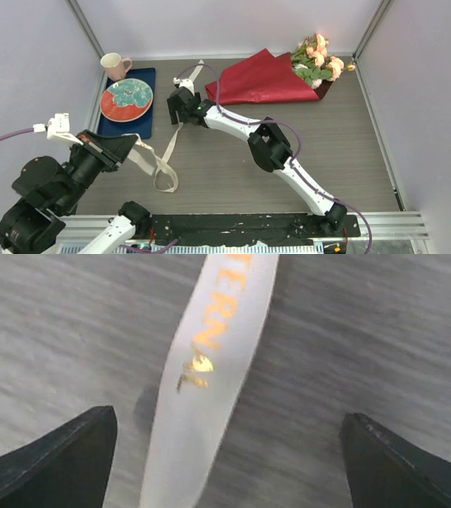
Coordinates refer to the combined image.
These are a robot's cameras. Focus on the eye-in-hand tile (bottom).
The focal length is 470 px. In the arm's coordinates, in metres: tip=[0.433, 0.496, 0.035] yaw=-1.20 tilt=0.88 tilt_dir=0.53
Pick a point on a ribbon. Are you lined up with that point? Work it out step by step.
Ribbon: at (235, 285)
Where the gripper would land, going straight down: (225, 425)
Offset right in the picture ~ 0.004 m
Offset up in the picture ~ 0.043 m
Picture right, in the arm's axes = (cos(yaw), sin(yaw)) = (cos(-1.20), sin(-1.20)) = (0.362, -0.932)
Picture up, in the arm's axes = (-sin(yaw), cos(yaw)) = (0.932, 0.362)
Move = offset right * picture right + offset up * picture up = 0.004 * (0.362, -0.932) + 0.043 * (0.932, 0.362) = (0.042, 0.012) m
New position = tip + move = (0.433, 0.496) + (0.042, 0.012) = (0.475, 0.508) m
Distance to move = sqrt(0.042**2 + 0.012**2) = 0.044 m
Lined up (within 0.02 m)? 0.044 >= 0.02, so no
